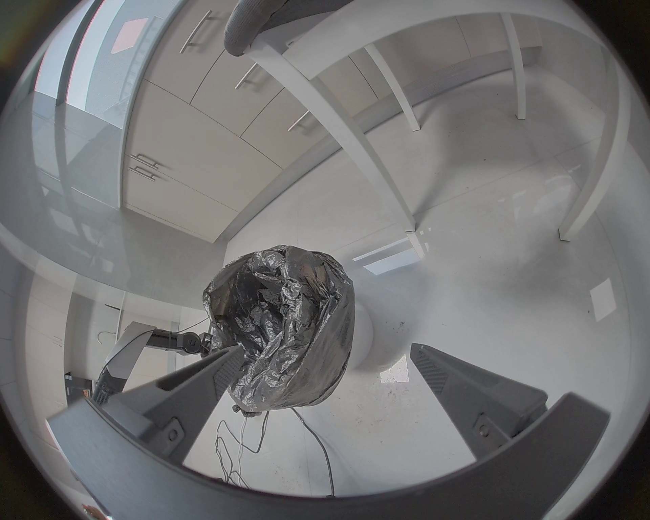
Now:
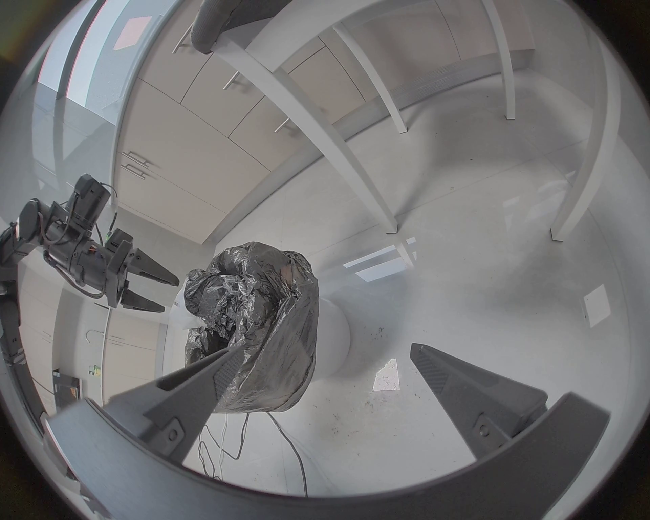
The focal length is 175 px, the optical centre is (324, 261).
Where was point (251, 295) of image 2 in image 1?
[298, 299]
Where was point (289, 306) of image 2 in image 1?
[332, 307]
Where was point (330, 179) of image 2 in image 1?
[345, 177]
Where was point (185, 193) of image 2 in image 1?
[197, 193]
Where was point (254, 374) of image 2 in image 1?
[302, 372]
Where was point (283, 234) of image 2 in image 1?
[299, 232]
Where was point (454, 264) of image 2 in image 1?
[470, 262]
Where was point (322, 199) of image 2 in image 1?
[337, 197]
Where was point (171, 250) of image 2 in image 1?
[183, 250]
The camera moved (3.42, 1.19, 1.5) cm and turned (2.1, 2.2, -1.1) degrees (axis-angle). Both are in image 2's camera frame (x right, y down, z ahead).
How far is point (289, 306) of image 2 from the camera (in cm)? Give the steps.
In image 1: (332, 307)
Lens distortion: small
Corrected for the turn = (332, 307) rotated by (-2.1, -2.2, 1.1) degrees = (324, 314)
Shift in x = 324 − 289 = 35 px
Pixels from centre = 324 − 324 = 0 px
Depth = (focal length × move right − pixels from centre × move ahead) / shift = (175 × 3.42 − 0 × 1.5) / 35 = (598.5 − 0) / 35 = 598.5 / 35 = 17.1 cm
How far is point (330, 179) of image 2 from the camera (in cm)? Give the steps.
In image 1: (345, 177)
Lens distortion: small
Corrected for the turn = (345, 177) rotated by (-2.1, -2.2, 1.1) degrees = (339, 185)
Shift in x = 339 − 330 = 9 px, too small to triangulate
Depth by eye ≈ 58.4 cm
